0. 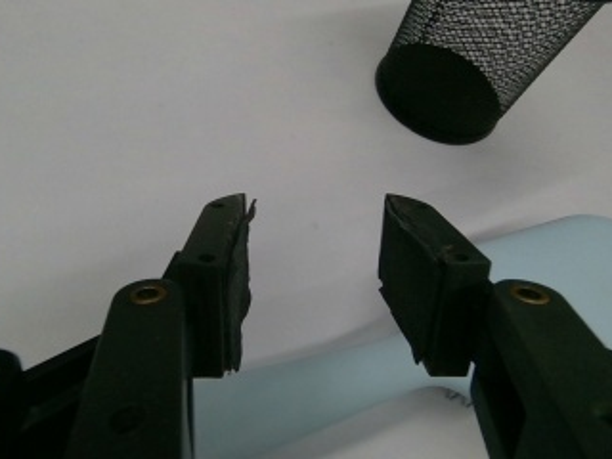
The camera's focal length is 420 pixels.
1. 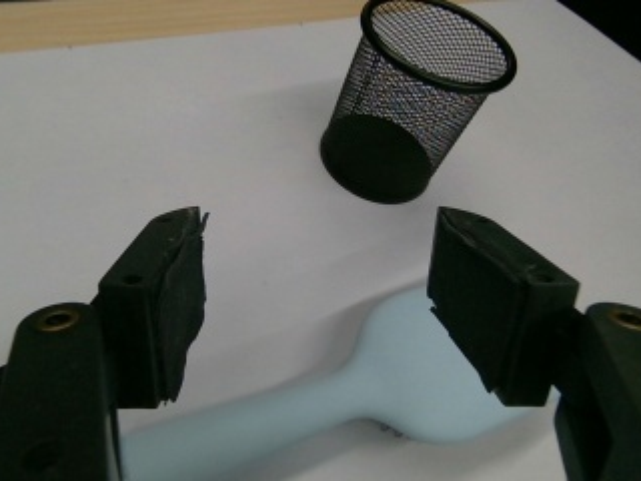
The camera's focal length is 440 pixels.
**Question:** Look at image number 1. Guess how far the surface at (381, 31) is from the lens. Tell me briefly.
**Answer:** Close to 26.7 cm.

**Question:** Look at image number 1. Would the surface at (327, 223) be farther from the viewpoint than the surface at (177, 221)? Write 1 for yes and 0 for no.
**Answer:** 1

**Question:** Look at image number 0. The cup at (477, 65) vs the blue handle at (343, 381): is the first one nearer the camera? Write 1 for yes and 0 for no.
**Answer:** 0

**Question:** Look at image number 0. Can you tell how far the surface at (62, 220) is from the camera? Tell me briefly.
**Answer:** Approximately 17.3 cm.

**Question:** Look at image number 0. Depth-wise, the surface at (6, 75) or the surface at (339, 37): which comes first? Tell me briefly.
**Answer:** Closer: the surface at (6, 75)

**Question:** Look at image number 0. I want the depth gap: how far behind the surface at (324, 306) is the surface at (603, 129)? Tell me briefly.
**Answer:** Estimated 11.0 cm.

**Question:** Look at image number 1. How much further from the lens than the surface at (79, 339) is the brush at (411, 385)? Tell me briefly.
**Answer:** Roughly 12.7 cm farther from the camera.

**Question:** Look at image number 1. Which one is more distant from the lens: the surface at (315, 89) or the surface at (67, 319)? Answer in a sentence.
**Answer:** The surface at (315, 89) is deeper.

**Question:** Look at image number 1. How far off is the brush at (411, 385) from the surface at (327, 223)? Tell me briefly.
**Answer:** Estimated: 11.7 cm.

